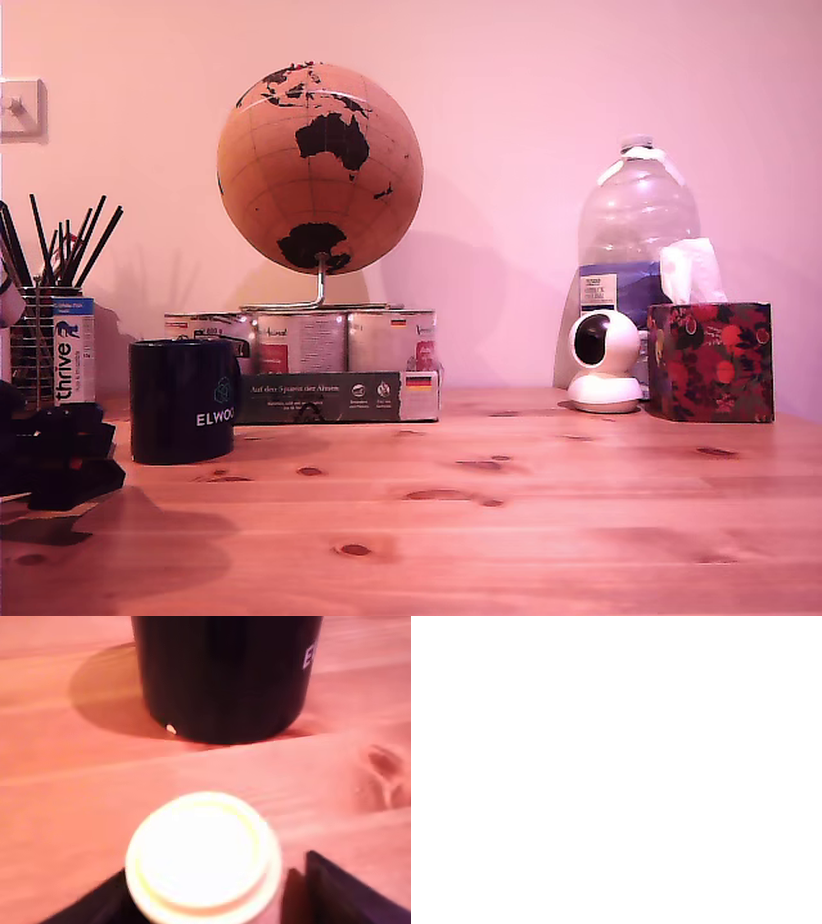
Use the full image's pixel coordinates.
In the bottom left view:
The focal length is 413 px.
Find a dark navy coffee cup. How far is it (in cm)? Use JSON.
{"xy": [227, 645], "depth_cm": 14.6}
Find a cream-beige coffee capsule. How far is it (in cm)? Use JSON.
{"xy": [202, 866], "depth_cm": 8.8}
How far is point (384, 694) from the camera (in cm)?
20.6
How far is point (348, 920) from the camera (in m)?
0.097
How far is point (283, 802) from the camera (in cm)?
15.8
